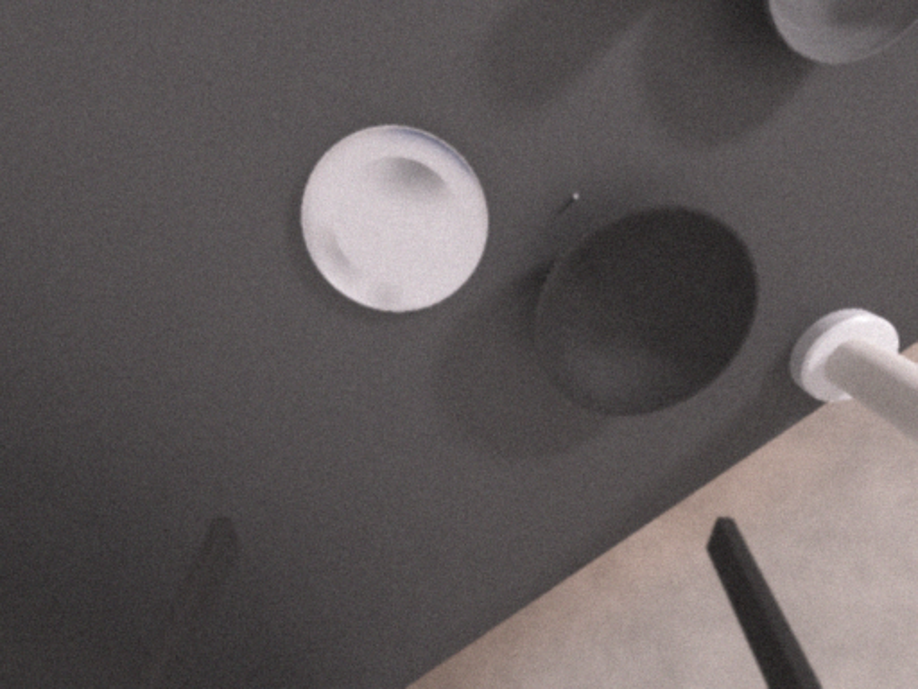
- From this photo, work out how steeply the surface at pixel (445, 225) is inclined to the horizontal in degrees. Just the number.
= 0
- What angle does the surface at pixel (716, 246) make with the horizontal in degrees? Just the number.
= 56
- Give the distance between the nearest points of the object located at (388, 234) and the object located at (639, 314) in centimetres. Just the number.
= 5.7
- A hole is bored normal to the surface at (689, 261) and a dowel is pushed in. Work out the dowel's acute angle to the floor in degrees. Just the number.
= 55
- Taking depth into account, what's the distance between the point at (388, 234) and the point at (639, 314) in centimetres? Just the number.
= 23.1
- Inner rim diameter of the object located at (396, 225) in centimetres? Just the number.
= 14.2
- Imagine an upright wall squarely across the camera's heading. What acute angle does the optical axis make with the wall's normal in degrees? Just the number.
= 64
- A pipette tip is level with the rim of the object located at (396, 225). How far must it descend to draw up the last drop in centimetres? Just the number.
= 0.8
